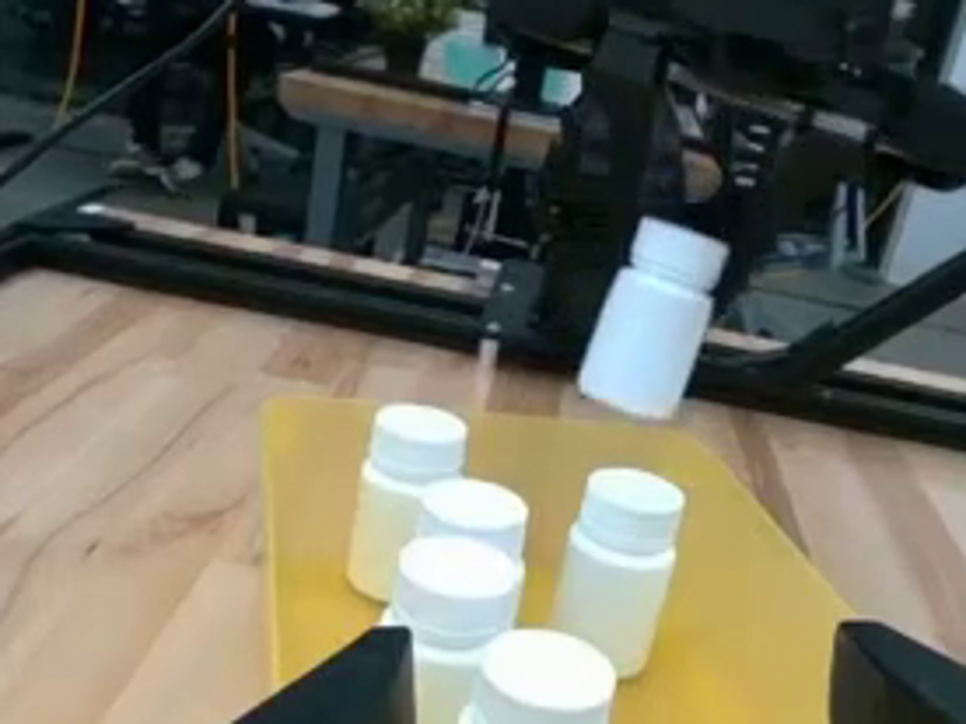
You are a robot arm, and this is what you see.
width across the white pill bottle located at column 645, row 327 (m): 0.039
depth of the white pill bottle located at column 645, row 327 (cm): 42.2
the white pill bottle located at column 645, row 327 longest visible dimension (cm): 7.4
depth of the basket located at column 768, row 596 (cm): 41.0
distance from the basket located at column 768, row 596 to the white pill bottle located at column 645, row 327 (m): 0.109
